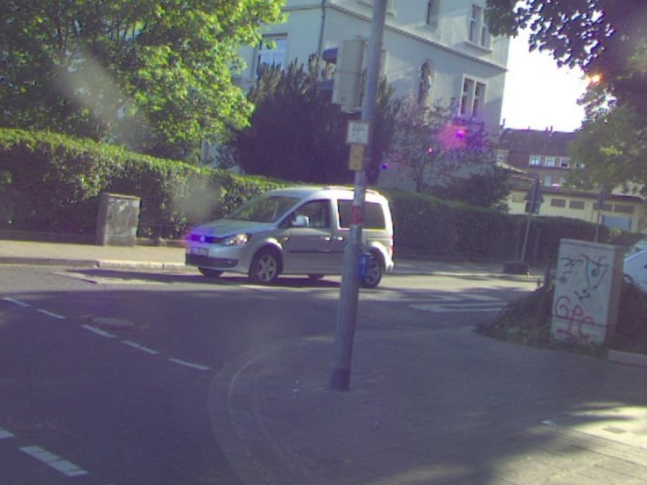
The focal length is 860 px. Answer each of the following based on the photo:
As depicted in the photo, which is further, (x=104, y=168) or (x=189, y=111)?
(x=189, y=111)

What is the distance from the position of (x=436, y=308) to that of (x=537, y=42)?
18.8ft

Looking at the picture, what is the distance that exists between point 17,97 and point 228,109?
512cm

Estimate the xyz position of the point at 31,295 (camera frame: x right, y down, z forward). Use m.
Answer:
(-3.63, 0.63, 10.61)

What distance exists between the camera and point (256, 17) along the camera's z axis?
23.0 m

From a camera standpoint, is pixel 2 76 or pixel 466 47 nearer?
pixel 2 76

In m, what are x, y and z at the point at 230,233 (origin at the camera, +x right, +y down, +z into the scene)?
(-1.63, -0.15, 15.02)

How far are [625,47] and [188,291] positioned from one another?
7.07 meters

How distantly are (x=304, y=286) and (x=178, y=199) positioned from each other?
14.6ft

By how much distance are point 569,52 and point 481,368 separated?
12.2 ft

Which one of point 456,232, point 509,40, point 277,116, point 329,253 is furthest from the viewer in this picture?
point 277,116

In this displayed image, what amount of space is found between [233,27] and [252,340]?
1398 cm

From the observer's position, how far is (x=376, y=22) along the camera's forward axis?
715 cm

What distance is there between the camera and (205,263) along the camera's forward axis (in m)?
15.3

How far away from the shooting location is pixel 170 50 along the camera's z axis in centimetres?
2024

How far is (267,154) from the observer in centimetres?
3113

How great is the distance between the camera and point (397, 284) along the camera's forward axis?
19.2 metres

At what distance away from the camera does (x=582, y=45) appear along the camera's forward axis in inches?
407

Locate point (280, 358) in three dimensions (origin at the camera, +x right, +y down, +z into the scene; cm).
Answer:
(-44, 111, 870)

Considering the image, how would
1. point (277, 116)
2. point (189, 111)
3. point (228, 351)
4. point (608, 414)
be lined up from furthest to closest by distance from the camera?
point (277, 116)
point (189, 111)
point (228, 351)
point (608, 414)

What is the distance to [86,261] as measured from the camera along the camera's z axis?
1538 centimetres

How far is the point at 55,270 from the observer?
14.1 metres
